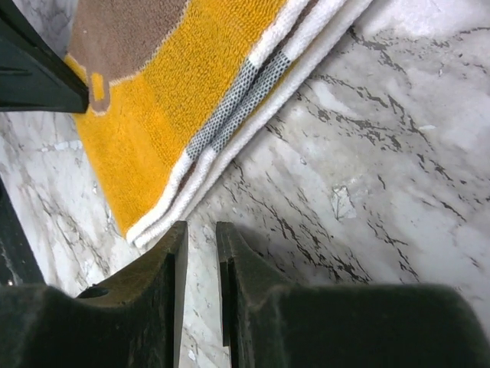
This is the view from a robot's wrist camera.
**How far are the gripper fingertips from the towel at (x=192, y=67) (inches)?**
2.7 in.

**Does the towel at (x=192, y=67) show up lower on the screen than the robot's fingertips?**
No.

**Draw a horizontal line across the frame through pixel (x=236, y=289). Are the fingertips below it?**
No.

